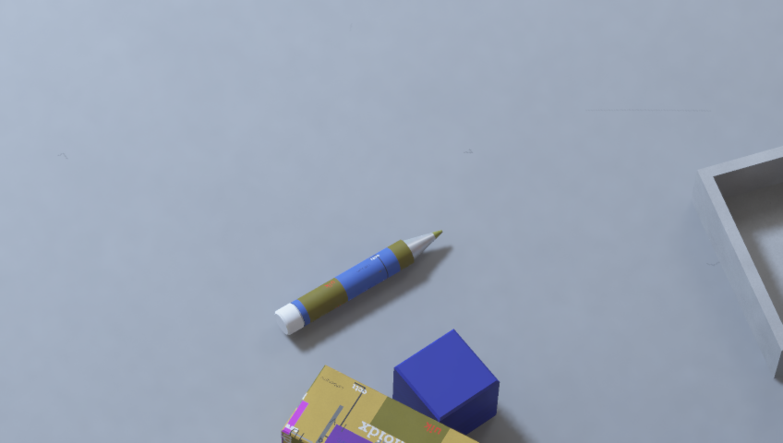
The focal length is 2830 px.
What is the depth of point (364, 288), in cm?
153.6
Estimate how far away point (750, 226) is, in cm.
156.8
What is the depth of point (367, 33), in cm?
163.6
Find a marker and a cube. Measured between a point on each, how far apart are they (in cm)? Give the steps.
Marker: at (352, 282), depth ≈ 153.2 cm
Cube: at (448, 384), depth ≈ 147.1 cm
Difference in the image plane ≈ 7.2 cm
Depth difference = 153.2 − 147.1 = 6.1 cm
Total distance = √(difference in the image plane² + depth difference²) = √(7.2² + 6.1²) = 9.4 cm
